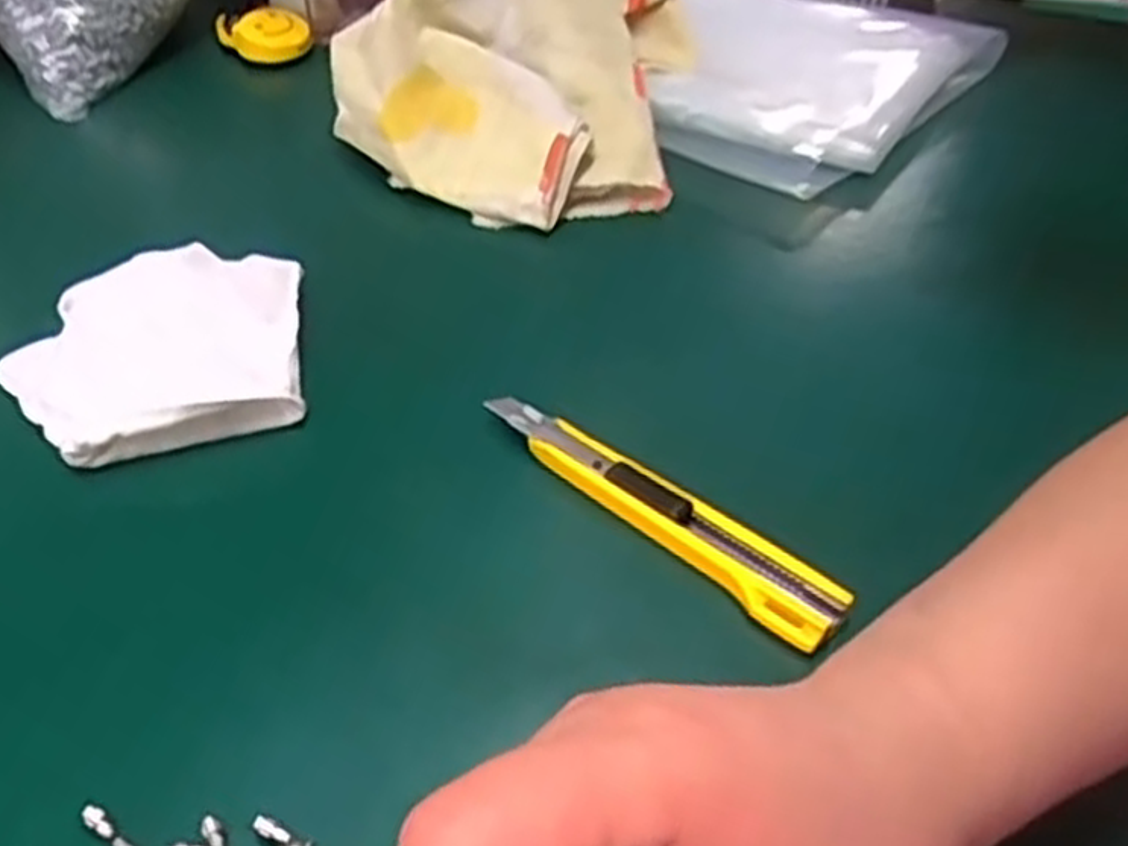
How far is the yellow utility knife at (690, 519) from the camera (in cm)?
34.6
